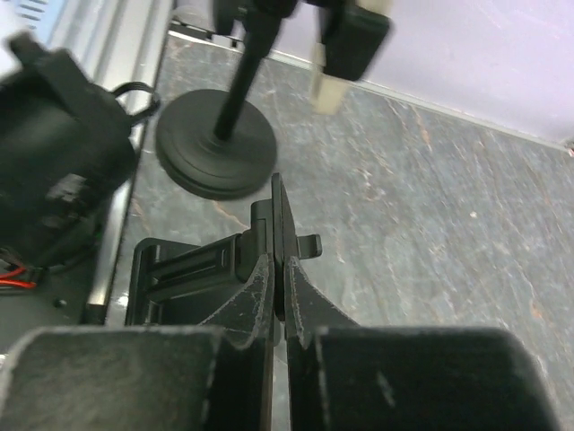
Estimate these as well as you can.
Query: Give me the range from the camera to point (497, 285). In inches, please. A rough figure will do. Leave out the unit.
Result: 15
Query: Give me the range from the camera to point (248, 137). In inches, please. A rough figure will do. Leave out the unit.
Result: 13
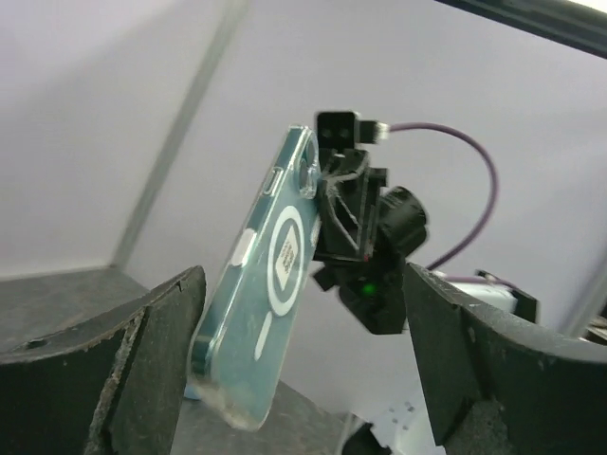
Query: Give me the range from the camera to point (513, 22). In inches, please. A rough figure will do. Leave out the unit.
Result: 29
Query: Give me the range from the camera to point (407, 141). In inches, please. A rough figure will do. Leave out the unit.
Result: 32
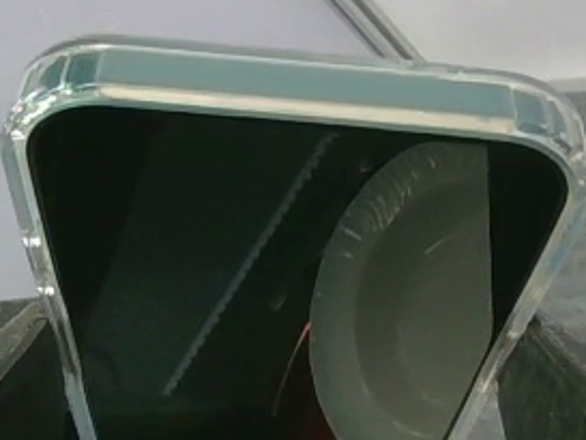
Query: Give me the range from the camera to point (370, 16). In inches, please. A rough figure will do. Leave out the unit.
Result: 36
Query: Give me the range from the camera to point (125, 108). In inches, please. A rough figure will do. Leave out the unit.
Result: 4
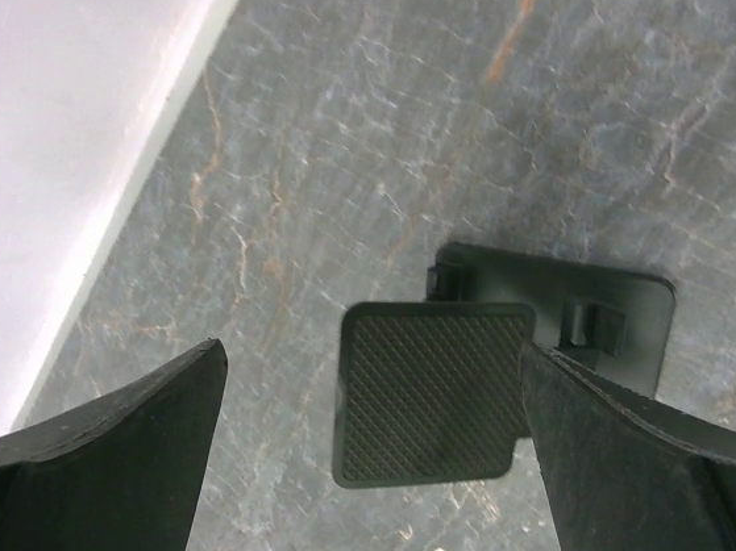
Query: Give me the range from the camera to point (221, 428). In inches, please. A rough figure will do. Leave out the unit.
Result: 16
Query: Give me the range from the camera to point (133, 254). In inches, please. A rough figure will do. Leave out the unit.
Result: 18
